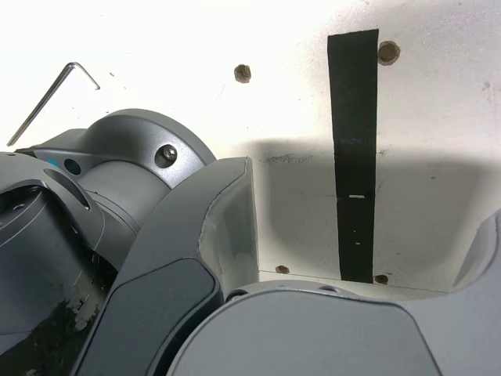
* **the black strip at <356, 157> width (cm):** 2
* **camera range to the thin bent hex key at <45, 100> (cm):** 19
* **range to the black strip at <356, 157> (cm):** 15
